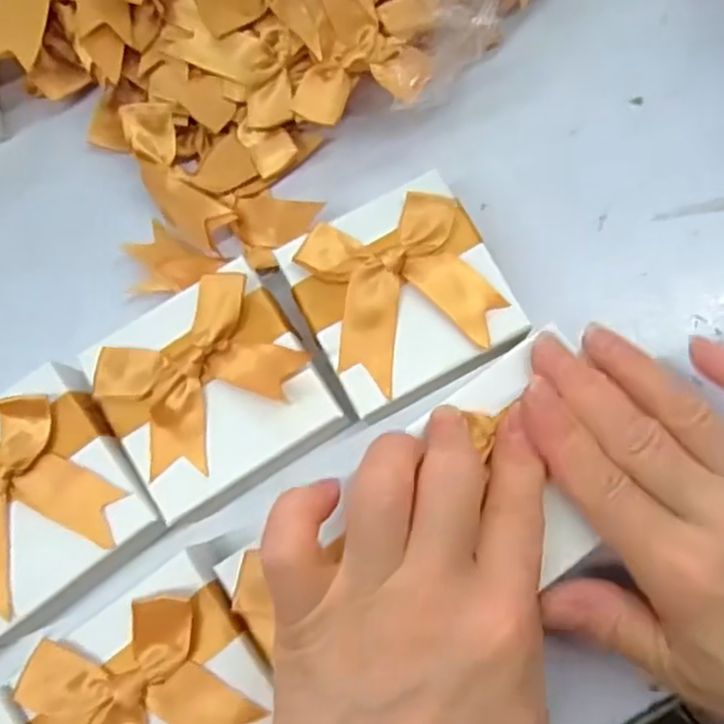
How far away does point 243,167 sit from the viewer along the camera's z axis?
28.8 cm

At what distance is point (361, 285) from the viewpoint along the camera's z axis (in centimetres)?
25.1

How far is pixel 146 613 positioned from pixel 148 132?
17.8 cm

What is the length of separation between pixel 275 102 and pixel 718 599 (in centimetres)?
23.3

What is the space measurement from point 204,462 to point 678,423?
0.16 metres

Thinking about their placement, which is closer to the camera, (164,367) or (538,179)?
(164,367)

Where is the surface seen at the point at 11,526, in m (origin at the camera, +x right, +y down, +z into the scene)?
(-0.117, 0.055, 0.251)

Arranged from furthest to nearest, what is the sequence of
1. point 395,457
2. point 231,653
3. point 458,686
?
point 231,653 → point 395,457 → point 458,686

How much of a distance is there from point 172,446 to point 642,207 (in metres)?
0.20

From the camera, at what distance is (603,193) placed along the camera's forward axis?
28.3 cm

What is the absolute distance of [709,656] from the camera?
0.21 metres

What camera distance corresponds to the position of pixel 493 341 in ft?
0.82

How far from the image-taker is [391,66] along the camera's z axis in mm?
272

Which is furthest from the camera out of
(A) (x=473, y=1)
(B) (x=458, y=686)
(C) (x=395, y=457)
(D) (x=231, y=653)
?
(A) (x=473, y=1)

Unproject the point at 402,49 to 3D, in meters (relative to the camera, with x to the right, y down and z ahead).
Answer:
(0.016, -0.121, 0.273)

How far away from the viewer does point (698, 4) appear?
0.958 ft

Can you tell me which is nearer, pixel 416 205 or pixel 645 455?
pixel 645 455

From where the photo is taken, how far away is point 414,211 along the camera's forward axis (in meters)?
0.26

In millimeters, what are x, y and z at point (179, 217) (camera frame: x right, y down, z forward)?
(-72, -58, 289)

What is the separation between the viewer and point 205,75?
281 millimetres

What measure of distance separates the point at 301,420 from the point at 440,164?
11.8 cm

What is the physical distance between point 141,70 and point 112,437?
14.3cm
